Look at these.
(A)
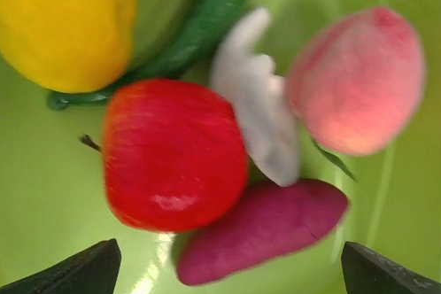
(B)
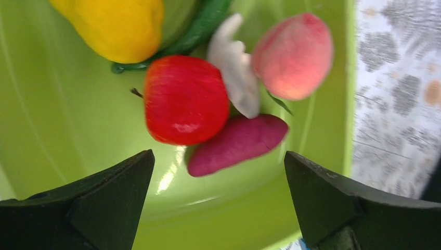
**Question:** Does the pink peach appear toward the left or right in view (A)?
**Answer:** right

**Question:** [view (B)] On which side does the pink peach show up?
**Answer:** right

